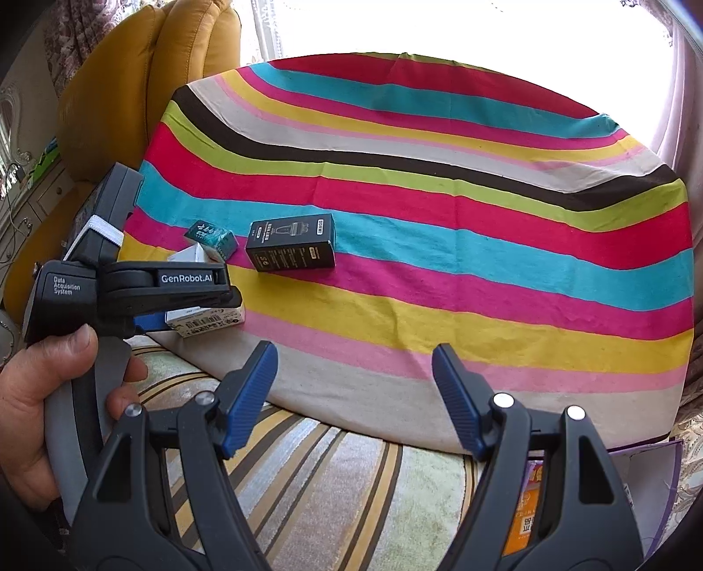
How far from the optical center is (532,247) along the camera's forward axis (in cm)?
27.2

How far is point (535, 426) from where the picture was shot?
2.37 inches

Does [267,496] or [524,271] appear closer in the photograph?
[267,496]

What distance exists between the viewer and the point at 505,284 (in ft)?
0.802

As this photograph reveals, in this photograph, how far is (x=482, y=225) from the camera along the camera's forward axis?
296 millimetres

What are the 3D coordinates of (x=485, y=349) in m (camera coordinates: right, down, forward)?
(0.111, 0.065, 0.206)

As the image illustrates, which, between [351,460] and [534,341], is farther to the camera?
[534,341]

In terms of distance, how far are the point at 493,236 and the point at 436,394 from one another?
0.193m

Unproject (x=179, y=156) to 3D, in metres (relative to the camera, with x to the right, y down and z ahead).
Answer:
(-0.292, -0.194, 0.348)

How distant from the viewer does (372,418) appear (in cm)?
18.1

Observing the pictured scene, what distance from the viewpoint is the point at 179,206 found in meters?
0.350

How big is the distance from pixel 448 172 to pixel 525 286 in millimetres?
211

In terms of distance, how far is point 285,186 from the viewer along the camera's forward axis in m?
0.362

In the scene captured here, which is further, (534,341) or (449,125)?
(449,125)

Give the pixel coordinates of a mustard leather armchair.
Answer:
(131, 74)

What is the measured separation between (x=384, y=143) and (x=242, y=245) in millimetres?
297

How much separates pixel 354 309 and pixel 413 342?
59 mm

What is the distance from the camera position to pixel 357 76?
18.53 inches
